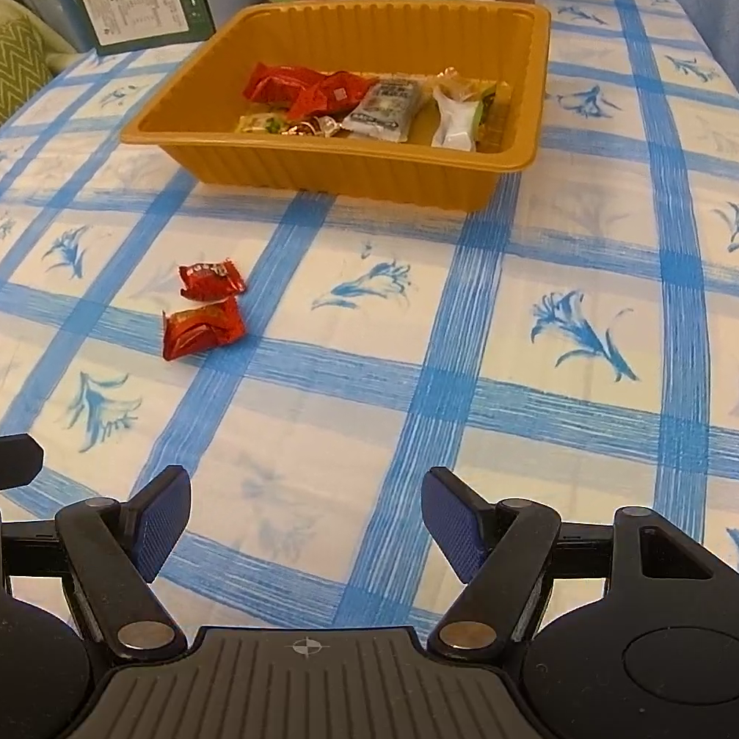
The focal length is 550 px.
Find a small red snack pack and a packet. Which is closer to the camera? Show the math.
Small red snack pack: at (207, 279), depth ≈ 31.4 cm
Packet: at (387, 111), depth ≈ 36.1 cm
Depths: 31.4 < 36.1
Closer to the camera: small red snack pack
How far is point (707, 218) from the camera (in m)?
0.28
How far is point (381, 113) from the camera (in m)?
0.36
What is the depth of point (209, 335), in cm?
29.5
